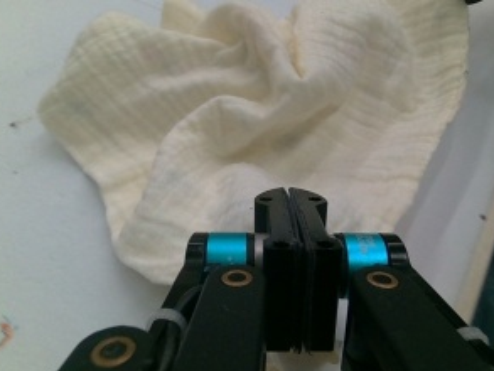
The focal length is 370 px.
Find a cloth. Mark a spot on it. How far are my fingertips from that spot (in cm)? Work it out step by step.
Where the fingertips would meet: pixel (284, 223), depth ≈ 11.2 cm
Cloth: pixel (273, 108), depth ≈ 17.8 cm
Ahead = object depth − fingertip depth = 17.8 − 11.2 = 6.6 cm
Right of the fingertips ≈ 0.1 cm
Down from the fingertips ≈ -5.2 cm
Total distance = √(ahead² + right² + down²) = √(6.6² + 0.1² + (-5.2)²) = 8.4 cm
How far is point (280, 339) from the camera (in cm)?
8.1
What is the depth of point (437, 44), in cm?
20.4
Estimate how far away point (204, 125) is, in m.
0.17
